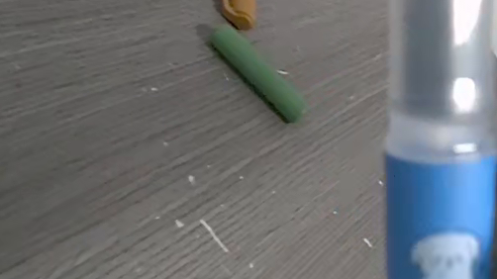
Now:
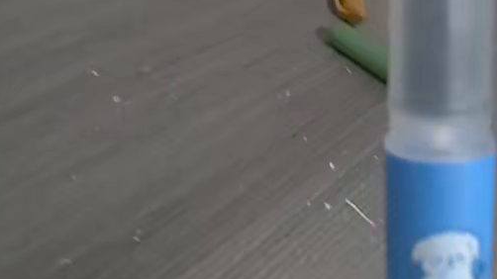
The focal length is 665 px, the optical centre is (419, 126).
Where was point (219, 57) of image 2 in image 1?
[80, 33]
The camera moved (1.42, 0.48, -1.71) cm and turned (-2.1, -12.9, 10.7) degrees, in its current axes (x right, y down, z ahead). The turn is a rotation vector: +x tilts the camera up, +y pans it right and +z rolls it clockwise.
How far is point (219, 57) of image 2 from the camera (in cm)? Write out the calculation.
Same point in image 1: (80, 33)
Lens distortion: small, but non-square pixels can throw off triangulation
Depth by eye ≈ 31.9 cm
